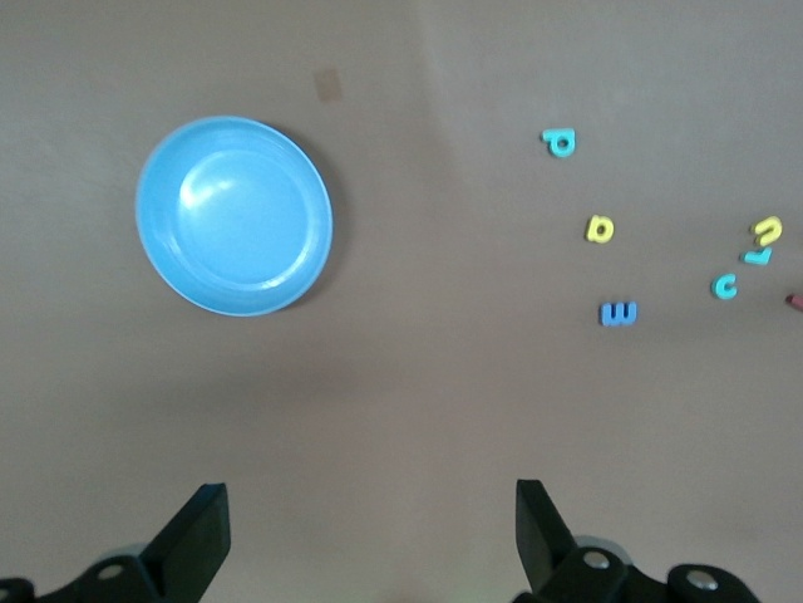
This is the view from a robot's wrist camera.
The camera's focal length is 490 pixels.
Input: the blue plate how wide
Tell me briefly.
Output: About 0.20 m.
Input: Guess how far the blue plate is from the lens. Answer in a sentence.
Output: Its depth is about 0.50 m.
